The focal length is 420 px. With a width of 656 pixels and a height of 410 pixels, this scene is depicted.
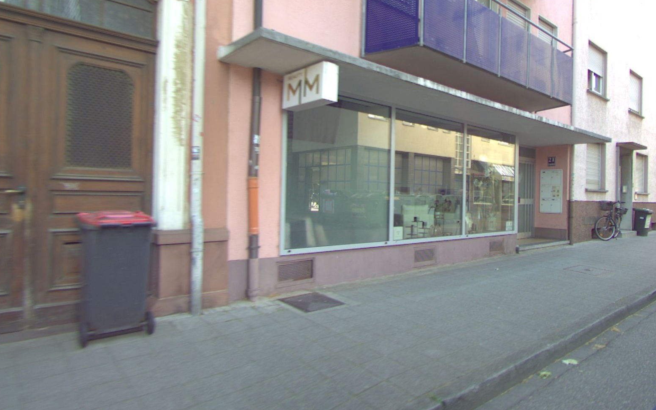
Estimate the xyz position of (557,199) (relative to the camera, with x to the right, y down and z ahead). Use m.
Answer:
(6.16, -0.14, 11.08)

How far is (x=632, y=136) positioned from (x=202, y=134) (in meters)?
15.2

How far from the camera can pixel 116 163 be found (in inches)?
168

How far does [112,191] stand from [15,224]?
83cm

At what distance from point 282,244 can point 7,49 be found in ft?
10.7

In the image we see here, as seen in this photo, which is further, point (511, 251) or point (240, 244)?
point (511, 251)

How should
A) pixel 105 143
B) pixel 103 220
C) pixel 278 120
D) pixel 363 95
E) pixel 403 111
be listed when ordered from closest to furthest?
pixel 103 220 < pixel 105 143 < pixel 278 120 < pixel 363 95 < pixel 403 111

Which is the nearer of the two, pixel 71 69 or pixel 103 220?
pixel 103 220

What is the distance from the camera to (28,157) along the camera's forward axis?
12.6 feet

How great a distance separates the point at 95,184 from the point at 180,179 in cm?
78

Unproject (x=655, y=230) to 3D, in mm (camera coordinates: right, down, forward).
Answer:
(12479, 921, 15645)

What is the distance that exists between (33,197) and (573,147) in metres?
11.6

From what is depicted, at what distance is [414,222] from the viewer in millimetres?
7781

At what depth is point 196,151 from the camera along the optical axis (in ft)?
14.6

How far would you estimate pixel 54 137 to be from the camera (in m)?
3.93

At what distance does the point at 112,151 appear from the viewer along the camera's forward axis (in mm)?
4283

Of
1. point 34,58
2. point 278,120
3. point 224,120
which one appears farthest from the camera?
point 278,120

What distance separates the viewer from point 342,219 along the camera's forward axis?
19.7ft

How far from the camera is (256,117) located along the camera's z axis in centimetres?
485

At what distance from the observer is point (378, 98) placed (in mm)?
6259

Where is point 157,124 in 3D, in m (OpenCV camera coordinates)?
(-1.80, -0.82, 4.45)

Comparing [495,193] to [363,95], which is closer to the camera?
[363,95]

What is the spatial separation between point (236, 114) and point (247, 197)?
0.95m
